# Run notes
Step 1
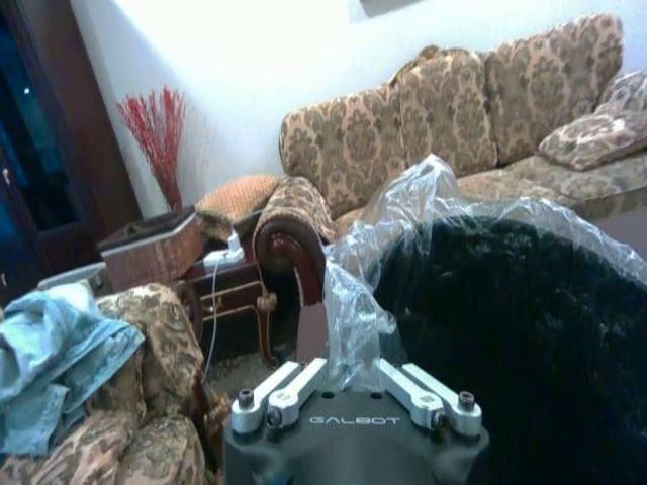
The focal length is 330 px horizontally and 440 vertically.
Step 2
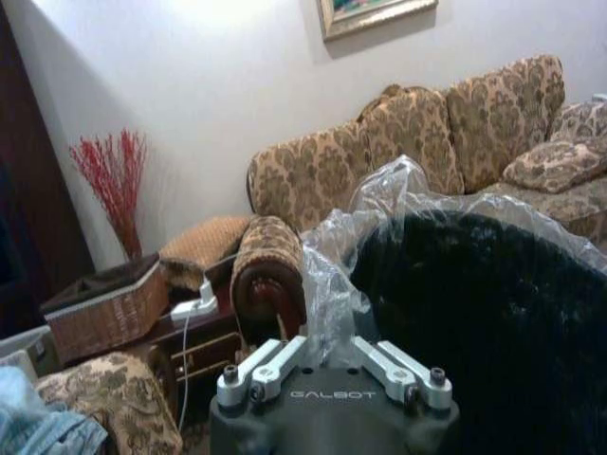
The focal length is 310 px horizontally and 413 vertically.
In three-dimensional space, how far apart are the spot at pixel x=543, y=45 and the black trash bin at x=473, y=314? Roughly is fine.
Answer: 2.8 m
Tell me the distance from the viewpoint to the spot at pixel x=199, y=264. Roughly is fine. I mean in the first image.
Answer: 1.8 m
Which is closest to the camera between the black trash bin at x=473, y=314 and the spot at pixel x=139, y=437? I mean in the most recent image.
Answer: the black trash bin at x=473, y=314
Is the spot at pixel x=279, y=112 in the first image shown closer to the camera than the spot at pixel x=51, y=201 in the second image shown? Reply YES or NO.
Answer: NO
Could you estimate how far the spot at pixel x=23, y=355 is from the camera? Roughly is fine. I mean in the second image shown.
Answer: 1.4 m
